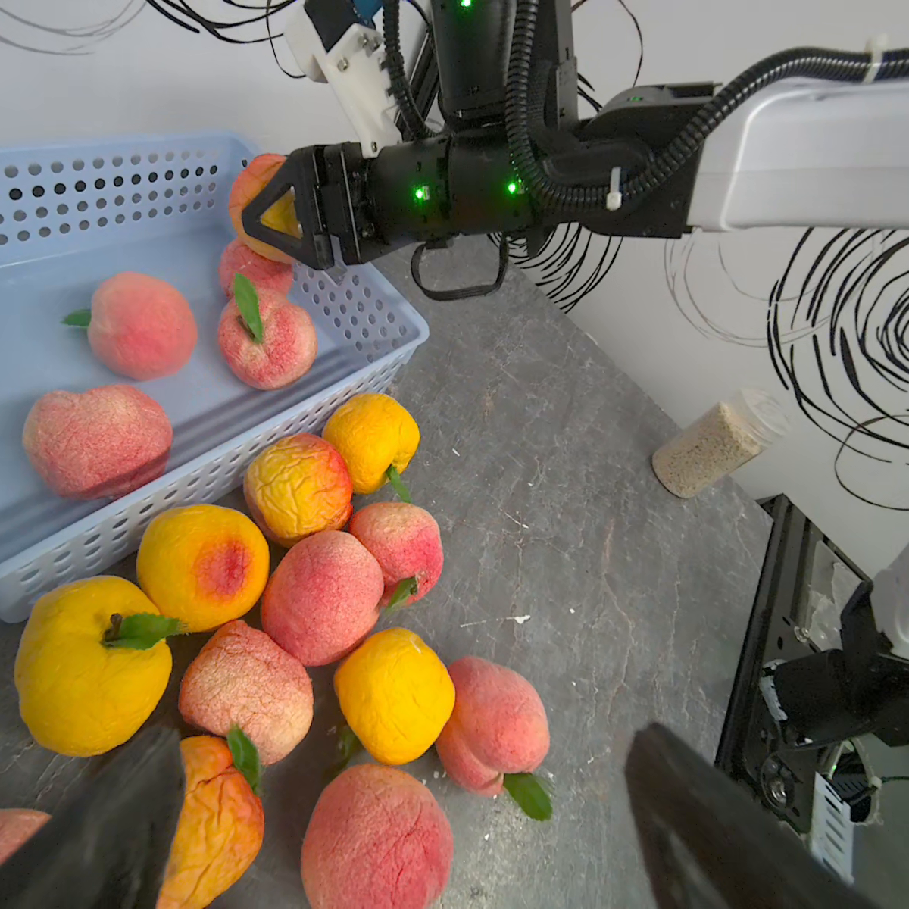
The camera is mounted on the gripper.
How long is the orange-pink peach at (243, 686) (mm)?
67 mm
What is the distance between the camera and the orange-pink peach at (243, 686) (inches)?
9.9 in
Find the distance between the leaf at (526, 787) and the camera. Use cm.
27.3 cm
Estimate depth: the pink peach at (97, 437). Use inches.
11.1 in
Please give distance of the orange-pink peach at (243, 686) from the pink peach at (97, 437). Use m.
0.150 m
